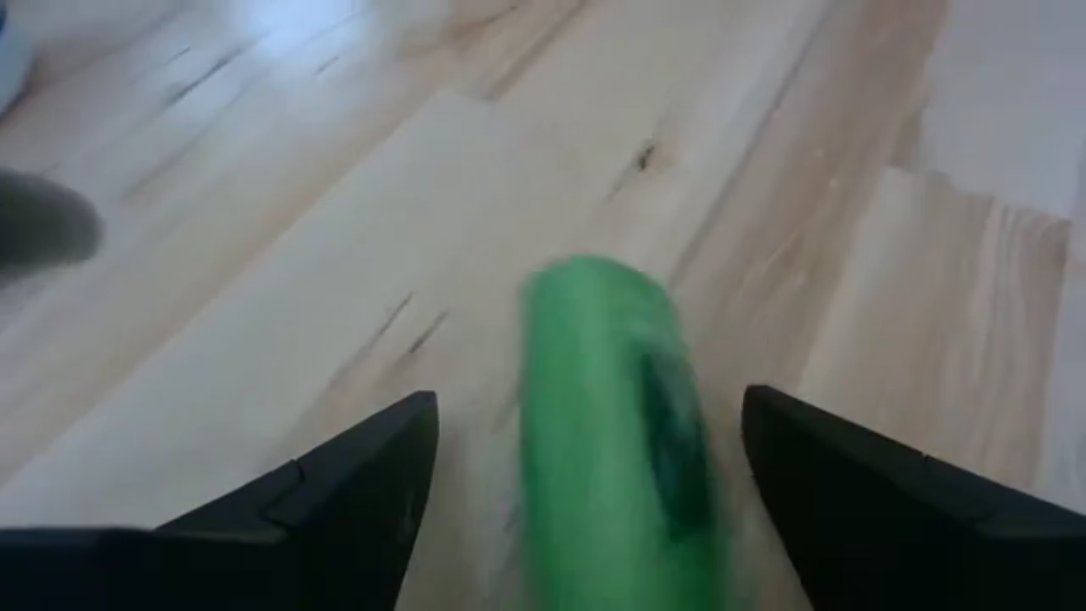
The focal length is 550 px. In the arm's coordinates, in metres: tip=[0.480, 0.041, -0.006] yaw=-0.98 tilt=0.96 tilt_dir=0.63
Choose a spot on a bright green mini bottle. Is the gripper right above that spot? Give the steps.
Bright green mini bottle: at (611, 426)
Going straight down, the gripper lands at: (597, 406)
Gap right in the picture ≈ 0.001 m
Gap up in the picture ≈ -0.013 m
Picture right, in the arm's axes = (cos(yaw), sin(yaw)) = (cos(-0.98), sin(-0.98)) = (0.557, -0.830)
Picture up, in the arm's axes = (-sin(yaw), cos(yaw)) = (0.830, 0.557)
Move = gap right · picture right + gap up · picture up = 0.001 · (0.557, -0.830) + (-0.013) · (0.830, 0.557) = (-0.010, -0.008) m
Target = tip + move = (0.480, 0.041) + (-0.010, -0.008) = (0.470, 0.033) m
Distance to move = √((-0.010)² + (-0.008)²) = 0.013 m
Lined up (within 0.02 m)? 0.013 < 0.02, so yes
